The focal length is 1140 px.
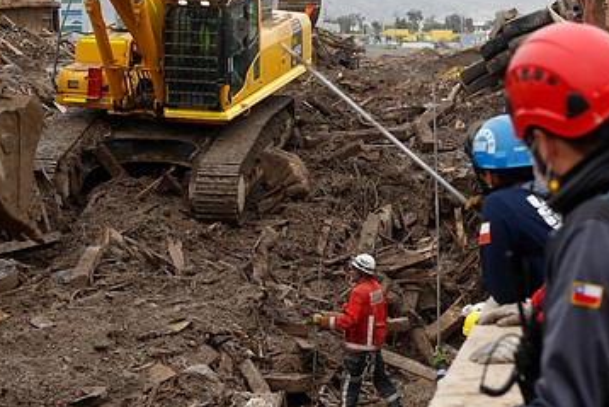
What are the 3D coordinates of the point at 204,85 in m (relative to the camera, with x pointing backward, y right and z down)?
(-13.35, -1.17, -1.38)

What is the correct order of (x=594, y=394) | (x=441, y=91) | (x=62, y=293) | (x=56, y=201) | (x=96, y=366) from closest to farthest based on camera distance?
(x=594, y=394)
(x=96, y=366)
(x=62, y=293)
(x=56, y=201)
(x=441, y=91)

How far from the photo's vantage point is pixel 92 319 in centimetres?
982

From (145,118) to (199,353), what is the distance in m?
5.44

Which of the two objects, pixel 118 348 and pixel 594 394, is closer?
pixel 594 394

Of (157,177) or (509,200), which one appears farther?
(157,177)

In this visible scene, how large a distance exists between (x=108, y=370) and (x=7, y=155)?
2.63 m

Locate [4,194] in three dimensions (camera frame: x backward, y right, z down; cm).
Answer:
(-1042, -274, -8)

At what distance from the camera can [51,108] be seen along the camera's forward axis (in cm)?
1799

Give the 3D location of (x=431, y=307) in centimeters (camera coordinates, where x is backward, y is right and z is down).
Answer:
(-1210, 134, 110)

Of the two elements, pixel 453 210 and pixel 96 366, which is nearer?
pixel 96 366

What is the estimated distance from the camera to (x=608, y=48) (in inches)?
103

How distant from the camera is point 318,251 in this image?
12.7m

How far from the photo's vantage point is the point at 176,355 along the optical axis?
355 inches

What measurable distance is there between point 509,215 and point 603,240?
2175 mm

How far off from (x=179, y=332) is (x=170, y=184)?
450 centimetres

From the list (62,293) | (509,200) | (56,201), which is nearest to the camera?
(509,200)

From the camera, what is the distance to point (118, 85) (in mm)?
13597

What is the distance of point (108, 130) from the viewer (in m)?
14.1

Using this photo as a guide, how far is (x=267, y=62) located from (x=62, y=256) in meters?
4.42

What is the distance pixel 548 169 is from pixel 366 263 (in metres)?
6.73

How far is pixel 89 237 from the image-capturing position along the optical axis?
40.0 feet

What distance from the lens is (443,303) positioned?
1210 centimetres
